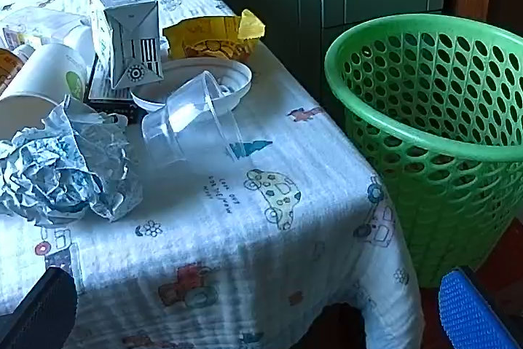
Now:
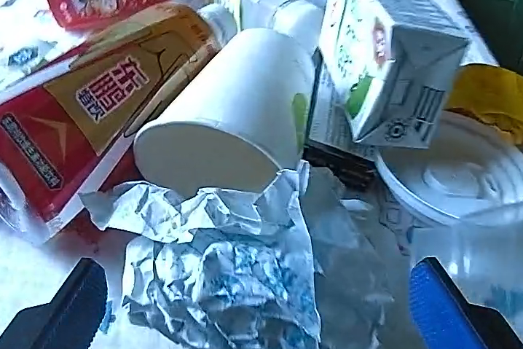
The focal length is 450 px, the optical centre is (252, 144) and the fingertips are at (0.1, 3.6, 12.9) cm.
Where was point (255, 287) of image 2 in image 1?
[48, 155]
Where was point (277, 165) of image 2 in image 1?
[55, 103]
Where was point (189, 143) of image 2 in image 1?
[9, 109]
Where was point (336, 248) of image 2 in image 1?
[85, 124]
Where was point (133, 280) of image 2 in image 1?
out of view
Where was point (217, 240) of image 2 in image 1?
[26, 142]
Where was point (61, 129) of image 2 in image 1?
out of view
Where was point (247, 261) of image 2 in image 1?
[42, 145]
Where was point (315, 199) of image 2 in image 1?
[75, 111]
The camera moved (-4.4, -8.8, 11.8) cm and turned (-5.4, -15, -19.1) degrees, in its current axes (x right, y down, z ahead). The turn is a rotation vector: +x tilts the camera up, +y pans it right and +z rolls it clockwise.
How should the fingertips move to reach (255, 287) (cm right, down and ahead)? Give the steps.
Same point in image 1: (48, 155)
Lens distortion: large, but it has little effect on this depth
Corrected for the turn = (48, 155) rotated by (5.4, 15, 19.1) degrees = (188, 70)
Parallax in y = 70 - 287 = -217 px
Pixels from centre = 70 - 144 = -74 px
Depth = (focal length * move down - pixels from centre * move ahead) / parallax = (450 * (-8.8) - (-74) * 11.8) / (-217) = (-3960 - (-873.2)) / (-217) = -3086.8 / (-217) = 14.2 cm
Right of the camera ~ 0.1 cm
Down from the camera ~ 4.7 cm
Offset = (right, down, depth) - fingertips = (0.1, 4.7, 14.2) - (0.1, 3.6, 12.9) = (0.0, 1.1, 1.3) cm
Between the fingers? maybe
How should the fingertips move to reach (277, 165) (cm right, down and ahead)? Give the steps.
Same point in image 1: (55, 103)
Lens distortion: too large to triangulate
Estimated depth ~ 17.0 cm
Right of the camera = (x - centre x) * depth / focal length = (277 - 252) * 17.0 / 450 = 0.9 cm
Down from the camera = (y - centre y) * depth / focal length = (165 - 144) * 17.0 / 450 = 0.8 cm
Offset = (right, down, depth) - fingertips = (0.9, 0.8, 17.0) - (0.1, 3.6, 12.9) = (0.8, -2.8, 4.1) cm
Between the fingers? no
